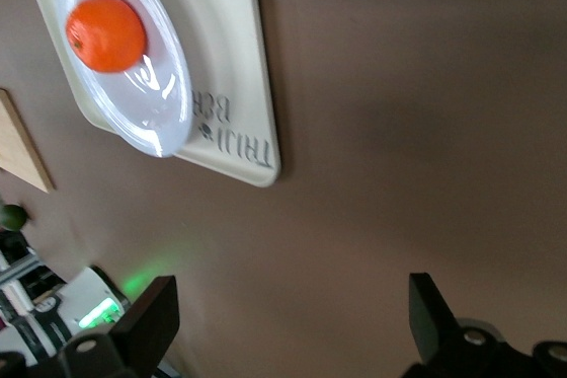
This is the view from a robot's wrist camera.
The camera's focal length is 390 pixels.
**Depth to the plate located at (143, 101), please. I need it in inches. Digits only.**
18.6

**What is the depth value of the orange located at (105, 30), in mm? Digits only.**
363

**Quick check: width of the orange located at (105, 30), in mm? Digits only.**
69

